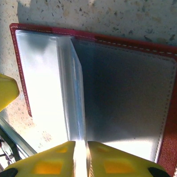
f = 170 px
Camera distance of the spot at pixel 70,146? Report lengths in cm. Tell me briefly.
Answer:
Seen from the camera, the spot at pixel 70,146 lies at a depth of 8.2cm.
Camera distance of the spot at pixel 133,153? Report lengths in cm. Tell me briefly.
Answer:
Seen from the camera, the spot at pixel 133,153 lies at a depth of 10.6cm.
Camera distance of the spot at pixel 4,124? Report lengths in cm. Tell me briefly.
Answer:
Seen from the camera, the spot at pixel 4,124 lies at a depth of 34.5cm.
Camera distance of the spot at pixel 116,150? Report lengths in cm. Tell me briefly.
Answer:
Seen from the camera, the spot at pixel 116,150 lies at a depth of 7.8cm.
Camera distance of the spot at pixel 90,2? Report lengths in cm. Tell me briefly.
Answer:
Seen from the camera, the spot at pixel 90,2 lies at a depth of 9.4cm.
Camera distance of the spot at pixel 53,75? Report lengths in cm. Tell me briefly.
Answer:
Seen from the camera, the spot at pixel 53,75 lies at a depth of 12.6cm.
